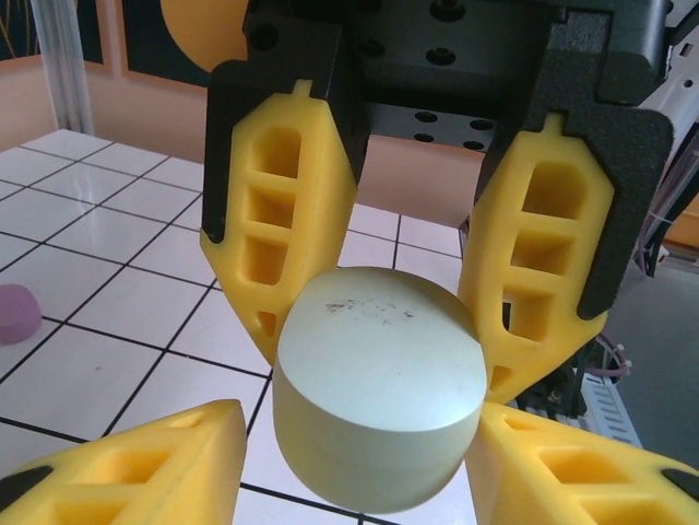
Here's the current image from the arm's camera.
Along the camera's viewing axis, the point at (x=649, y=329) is 22.8 in out.
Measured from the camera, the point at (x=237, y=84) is 3.4 in away.
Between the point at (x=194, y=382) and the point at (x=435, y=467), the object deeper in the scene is the point at (x=194, y=382).
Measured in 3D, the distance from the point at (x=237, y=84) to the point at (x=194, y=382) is 13.4 in.
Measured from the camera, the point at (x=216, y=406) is 3.4 in away.
